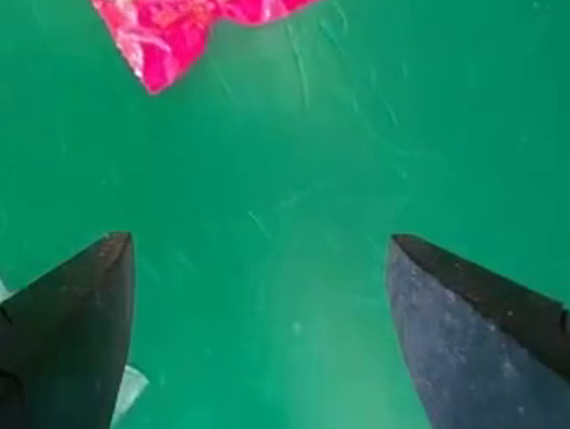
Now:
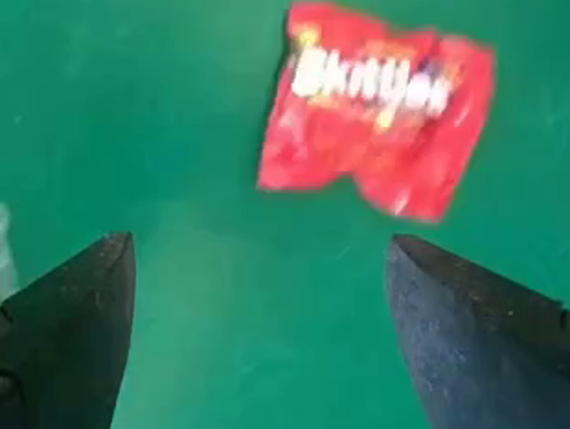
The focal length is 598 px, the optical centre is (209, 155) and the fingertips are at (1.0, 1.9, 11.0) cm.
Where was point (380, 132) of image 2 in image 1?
out of view
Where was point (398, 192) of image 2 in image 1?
out of view
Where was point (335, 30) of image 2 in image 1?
out of view
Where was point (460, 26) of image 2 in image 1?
out of view
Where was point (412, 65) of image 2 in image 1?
out of view
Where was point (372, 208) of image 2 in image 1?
[258, 30]
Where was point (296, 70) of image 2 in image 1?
out of view
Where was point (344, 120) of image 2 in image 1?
out of view
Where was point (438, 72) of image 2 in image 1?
out of view
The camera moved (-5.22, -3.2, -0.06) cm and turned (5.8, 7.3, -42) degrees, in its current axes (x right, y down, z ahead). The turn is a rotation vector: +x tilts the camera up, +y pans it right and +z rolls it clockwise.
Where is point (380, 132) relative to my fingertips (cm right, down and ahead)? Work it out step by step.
Match in image 1: out of view, so can't triangulate
Estimated depth ≈ 21.7 cm
Right of the camera = (x − centre x) × depth ÷ focal length = (380 − 209) × 21.7 ÷ 598 = 6.2 cm
Down from the camera = (y − centre y) × depth ÷ focal length = (132 − 155) × 21.7 ÷ 598 = -0.8 cm
Offset = (right, down, depth) − fingertips = (6.2, -0.8, 21.7) − (1.0, 1.9, 11.0) = (5.2, -2.7, 10.7) cm
Would the fingertips close on that exact spot? no
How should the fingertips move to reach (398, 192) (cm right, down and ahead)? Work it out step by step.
Match in image 1: out of view, so can't triangulate
Estimated depth ≈ 22.6 cm
Right of the camera = (x − centre x) × depth ÷ focal length = (398 − 209) × 22.6 ÷ 598 = 7.1 cm
Down from the camera = (y − centre y) × depth ÷ focal length = (192 − 155) × 22.6 ÷ 598 = 1.4 cm
Offset = (right, down, depth) − fingertips = (7.1, 1.4, 22.6) − (1.0, 1.9, 11.0) = (6.1, -0.5, 11.6) cm
Would the fingertips close on that exact spot? no
